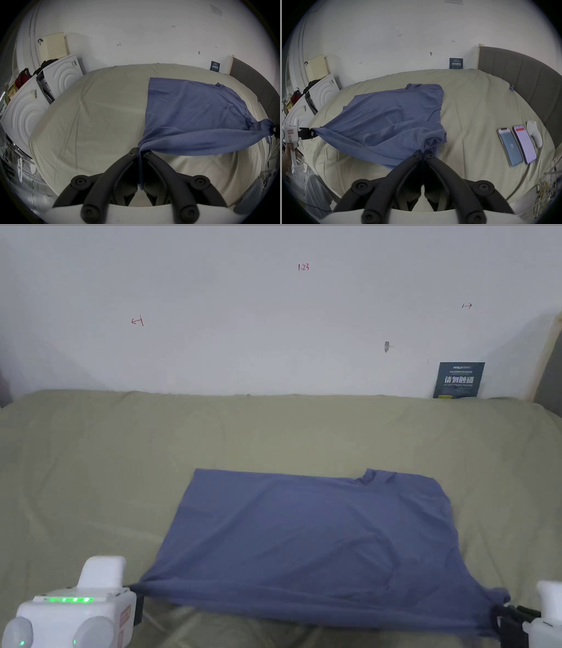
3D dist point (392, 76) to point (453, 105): 73.7 cm
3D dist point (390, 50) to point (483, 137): 119.9 cm
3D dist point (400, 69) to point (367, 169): 110.4 cm
